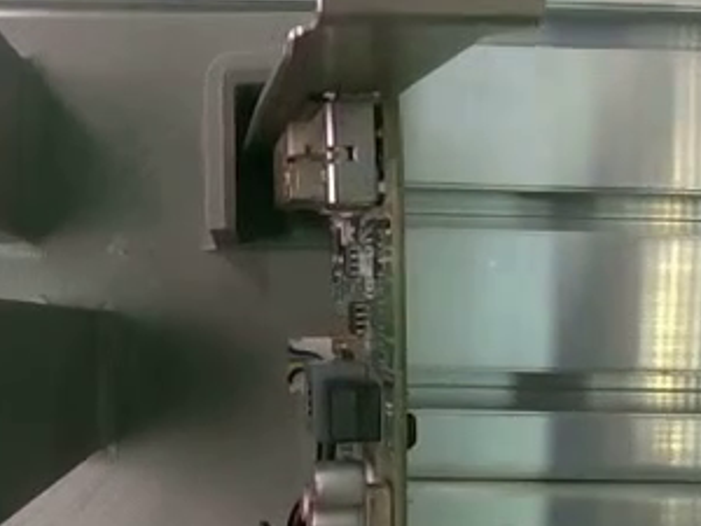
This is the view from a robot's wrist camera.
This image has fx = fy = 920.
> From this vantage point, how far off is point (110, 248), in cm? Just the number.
19.2
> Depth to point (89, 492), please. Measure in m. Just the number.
0.189
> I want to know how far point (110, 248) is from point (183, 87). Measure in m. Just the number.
0.037
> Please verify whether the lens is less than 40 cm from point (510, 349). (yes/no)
yes
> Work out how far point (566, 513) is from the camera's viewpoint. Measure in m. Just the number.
0.204
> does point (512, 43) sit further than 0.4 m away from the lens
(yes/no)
no
